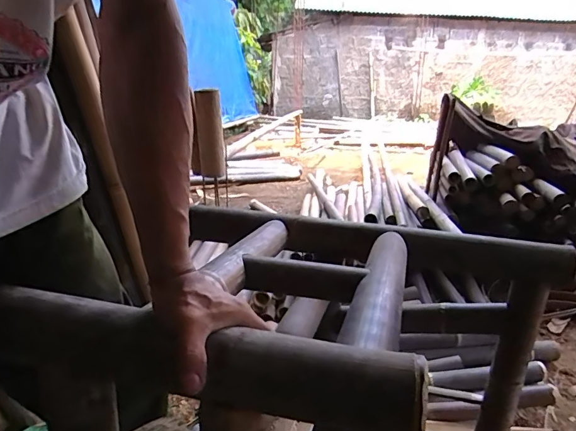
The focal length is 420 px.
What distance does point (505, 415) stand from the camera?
0.78m

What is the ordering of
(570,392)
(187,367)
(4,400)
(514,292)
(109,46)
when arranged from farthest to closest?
(570,392)
(4,400)
(514,292)
(109,46)
(187,367)

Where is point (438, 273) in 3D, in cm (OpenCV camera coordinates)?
(73.2, 28.3, 196.4)

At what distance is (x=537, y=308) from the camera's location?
2.208ft

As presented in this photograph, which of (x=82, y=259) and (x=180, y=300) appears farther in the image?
(x=82, y=259)

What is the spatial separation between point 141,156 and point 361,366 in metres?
0.27

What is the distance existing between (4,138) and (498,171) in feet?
6.53

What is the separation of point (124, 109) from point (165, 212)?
9.7cm

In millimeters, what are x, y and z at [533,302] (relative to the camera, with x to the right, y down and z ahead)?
(420, 150, 676)

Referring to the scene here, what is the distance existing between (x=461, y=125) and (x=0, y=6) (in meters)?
2.35

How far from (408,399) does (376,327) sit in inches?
3.67

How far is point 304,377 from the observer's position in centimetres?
33.7

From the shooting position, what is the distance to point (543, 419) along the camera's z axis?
116.6 centimetres

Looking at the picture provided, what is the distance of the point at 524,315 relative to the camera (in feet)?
2.26

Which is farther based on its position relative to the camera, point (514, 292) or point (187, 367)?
point (514, 292)

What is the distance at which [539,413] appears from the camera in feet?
3.90

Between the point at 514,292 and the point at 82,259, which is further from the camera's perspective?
the point at 514,292

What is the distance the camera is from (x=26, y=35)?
274mm

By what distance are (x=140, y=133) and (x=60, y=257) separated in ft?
0.70

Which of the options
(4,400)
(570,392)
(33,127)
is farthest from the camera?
(570,392)

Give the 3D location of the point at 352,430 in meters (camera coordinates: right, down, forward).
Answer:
(0.051, 0.169, 0.314)

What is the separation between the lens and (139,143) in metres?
0.39

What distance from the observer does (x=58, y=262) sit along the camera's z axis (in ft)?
1.66
